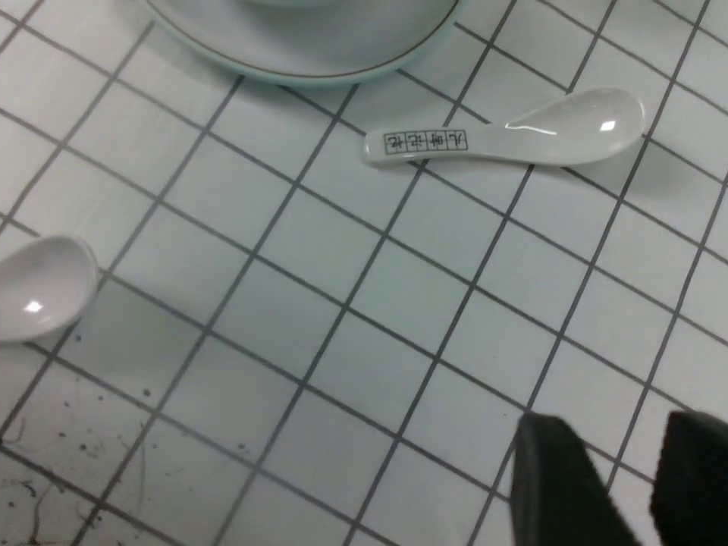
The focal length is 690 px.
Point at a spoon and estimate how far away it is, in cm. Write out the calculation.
Position in the image: (581, 130)
Opposite edges: (394, 163), (643, 116)
Span in the image = sqrt((643 - 394)^2 + (163 - 116)^2) = 253 px
Real span: about 12.1 cm
Distance from the camera = focal length * real span / span in the image = 690 * 12.1 / 253 = 33.0 cm
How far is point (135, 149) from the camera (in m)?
0.31
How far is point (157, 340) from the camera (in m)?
0.29
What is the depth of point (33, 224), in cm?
29.6
